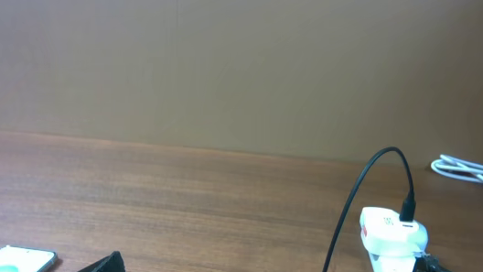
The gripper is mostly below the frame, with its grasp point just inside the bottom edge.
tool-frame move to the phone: 27 cm left, 16 cm down, 16 cm forward.
